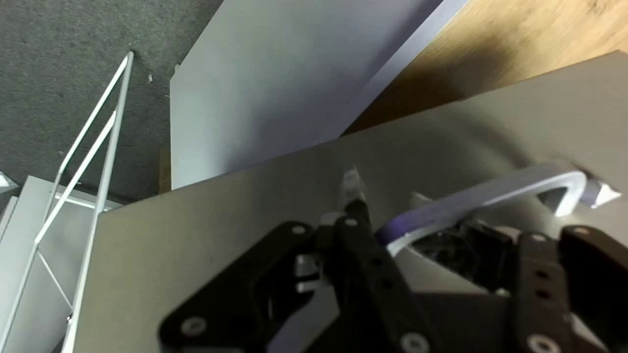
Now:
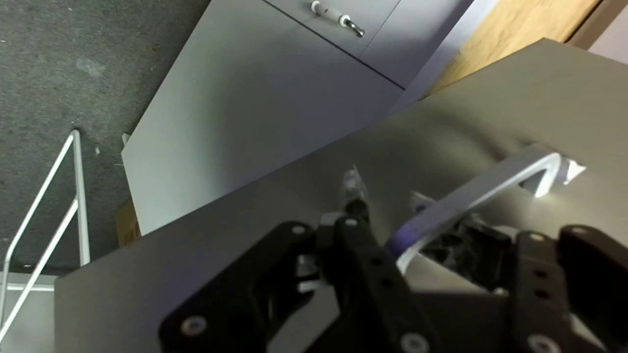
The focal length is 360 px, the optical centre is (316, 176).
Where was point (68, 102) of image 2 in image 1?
[127, 21]
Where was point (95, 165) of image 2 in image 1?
[147, 94]
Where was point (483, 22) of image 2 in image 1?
out of view
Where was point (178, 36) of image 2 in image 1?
out of view
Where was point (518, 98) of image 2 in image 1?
out of view
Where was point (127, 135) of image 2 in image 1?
[180, 66]
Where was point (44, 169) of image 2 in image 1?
[100, 89]
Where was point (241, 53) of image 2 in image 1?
out of view
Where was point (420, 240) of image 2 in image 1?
moved
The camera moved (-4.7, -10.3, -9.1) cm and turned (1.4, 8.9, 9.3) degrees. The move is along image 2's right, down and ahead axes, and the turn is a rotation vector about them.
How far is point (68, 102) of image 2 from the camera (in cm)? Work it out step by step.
In image 1: (127, 21)
Lens distortion: small
With the camera's turn undone = (127, 21) rotated by (-1.4, -8.9, -9.3) degrees = (26, 56)
Parallax in y = 56 - 102 = -46 px
Pixels from centre = 56 - 176 = -120 px
Depth = (focal length · move down - pixels from centre · move ahead) / parallax = (360 · (-10.3) - (-120) · (-9.1)) / (-46) = (-3708 - 1092) / (-46) = -4800 / (-46) = 104.3 cm
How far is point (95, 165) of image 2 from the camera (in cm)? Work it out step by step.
In image 1: (147, 94)
Lens distortion: small
With the camera's turn undone = (147, 94) rotated by (-1.4, -8.9, -9.3) degrees = (62, 132)
Parallax in x = 62 - 95 = -33 px
Pixels from centre = 62 - 316 = -254 px
Depth = (focal length · move right - pixels from centre · move ahead) / parallax = (360 · (-4.7) - (-254) · (-9.1)) / (-33) = (-1692 - 2311.4) / (-33) = -4003.4 / (-33) = 121.3 cm
